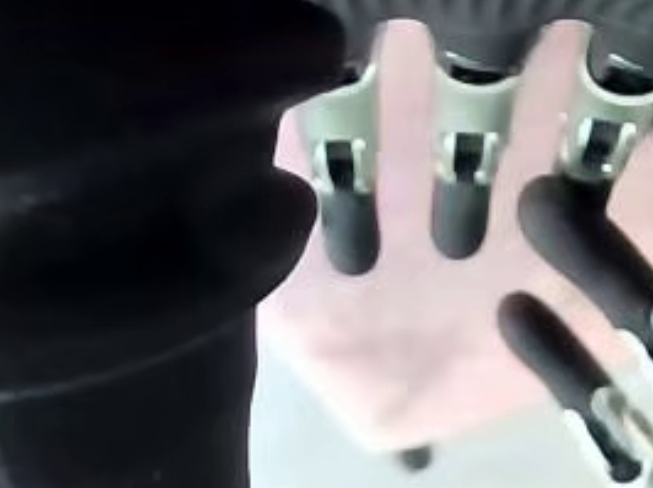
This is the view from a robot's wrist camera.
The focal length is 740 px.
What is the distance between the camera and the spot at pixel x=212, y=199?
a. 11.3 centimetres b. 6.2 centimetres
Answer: b
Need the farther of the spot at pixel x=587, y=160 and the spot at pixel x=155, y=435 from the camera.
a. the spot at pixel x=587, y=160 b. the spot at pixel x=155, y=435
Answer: a
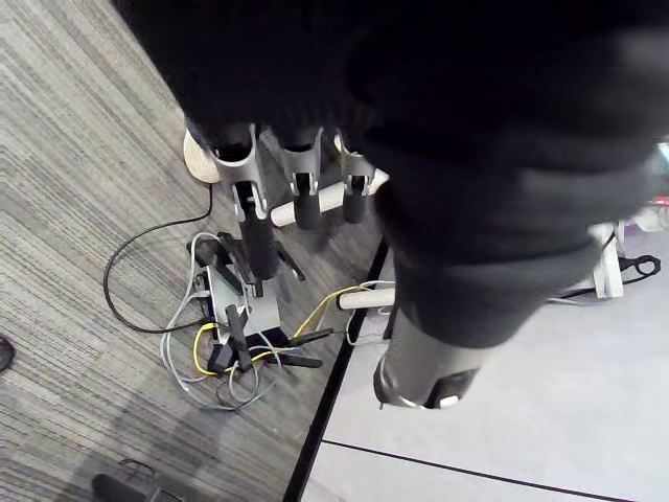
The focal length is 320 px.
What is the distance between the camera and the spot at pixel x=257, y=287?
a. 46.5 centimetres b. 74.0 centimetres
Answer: b
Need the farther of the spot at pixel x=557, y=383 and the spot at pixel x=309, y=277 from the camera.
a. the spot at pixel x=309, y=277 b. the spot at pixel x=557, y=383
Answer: a
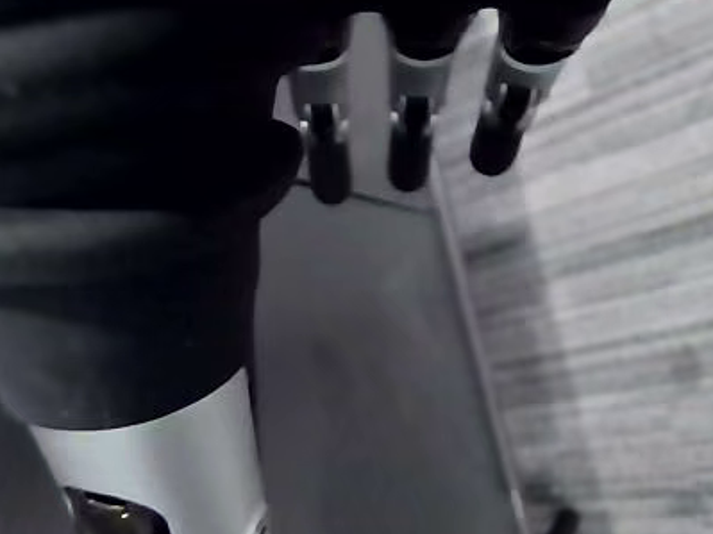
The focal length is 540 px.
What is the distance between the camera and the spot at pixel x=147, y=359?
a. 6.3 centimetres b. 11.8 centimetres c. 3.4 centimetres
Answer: a
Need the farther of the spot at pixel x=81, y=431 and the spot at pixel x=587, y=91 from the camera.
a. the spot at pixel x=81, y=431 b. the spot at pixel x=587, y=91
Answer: b
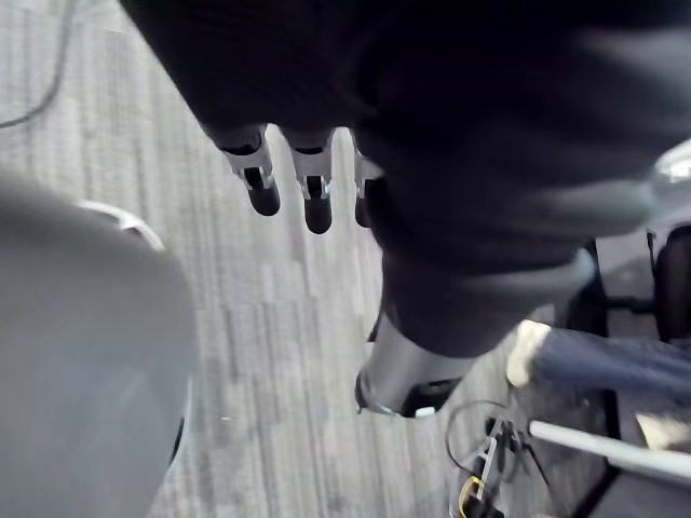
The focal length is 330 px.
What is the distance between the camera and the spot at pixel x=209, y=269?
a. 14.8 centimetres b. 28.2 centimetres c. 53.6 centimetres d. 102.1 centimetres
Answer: c
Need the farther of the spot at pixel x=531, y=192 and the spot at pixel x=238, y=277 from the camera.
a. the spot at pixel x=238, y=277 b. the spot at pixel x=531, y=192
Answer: a
